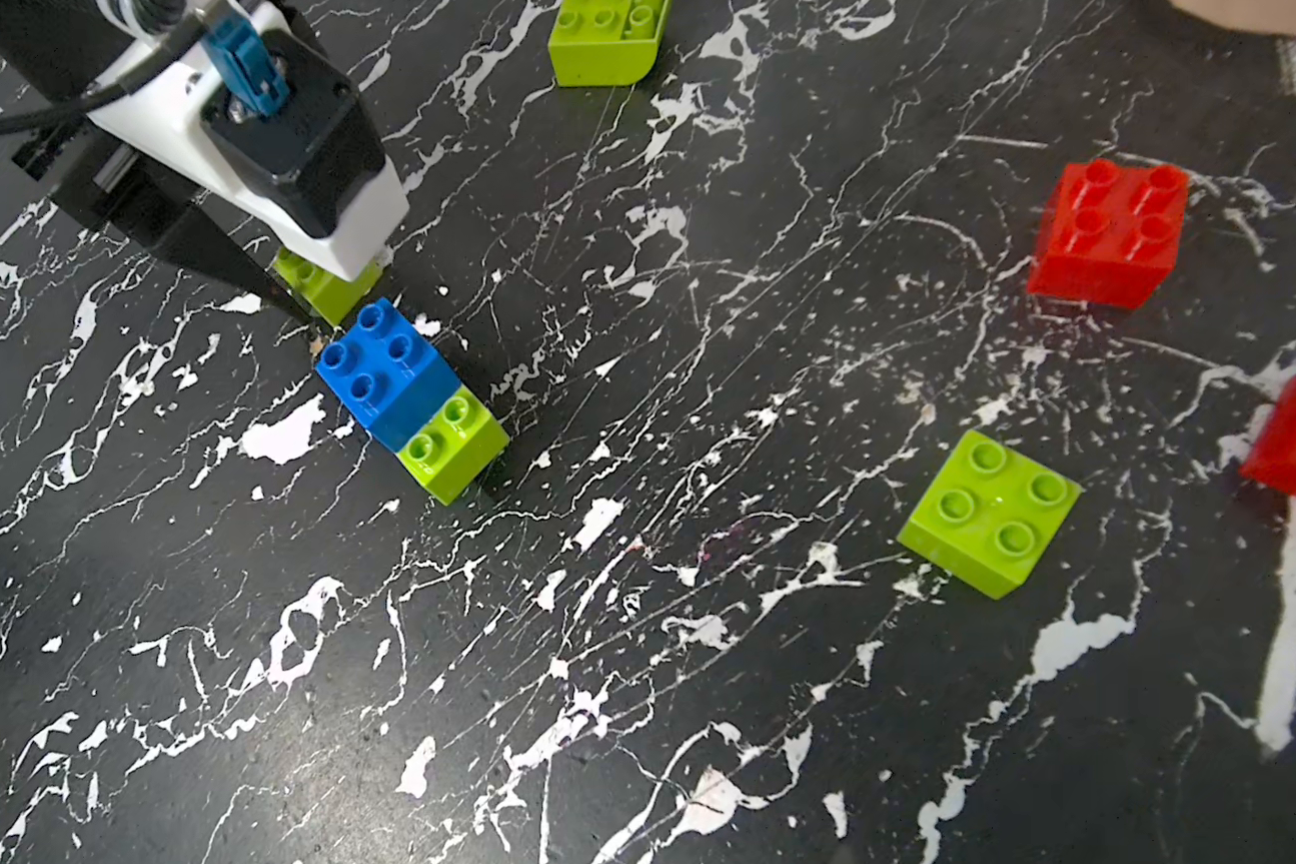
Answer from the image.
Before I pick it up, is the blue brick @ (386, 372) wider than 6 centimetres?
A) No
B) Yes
A) No
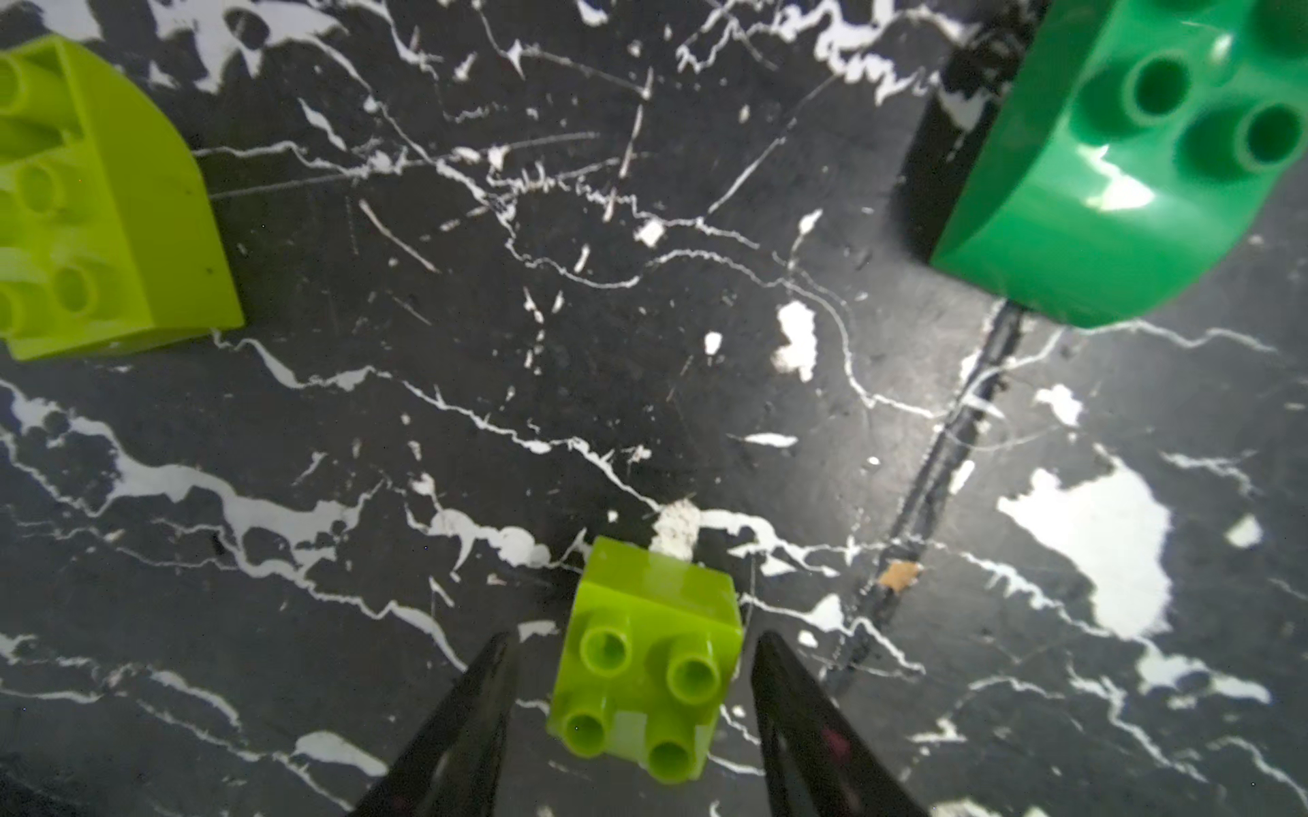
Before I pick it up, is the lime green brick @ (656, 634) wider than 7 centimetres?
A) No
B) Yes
A) No
